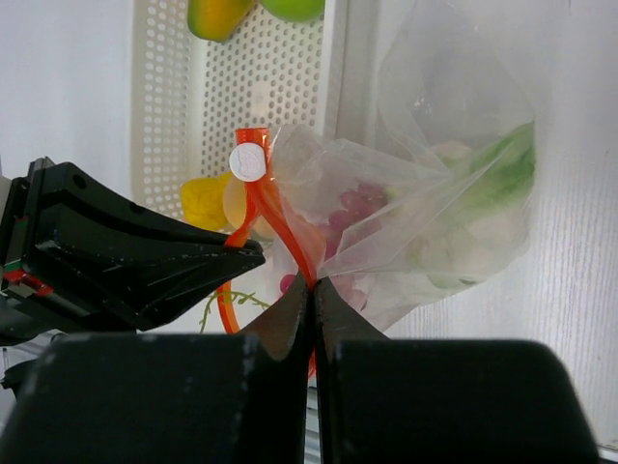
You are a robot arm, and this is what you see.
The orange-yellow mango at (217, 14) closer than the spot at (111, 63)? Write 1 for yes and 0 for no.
1
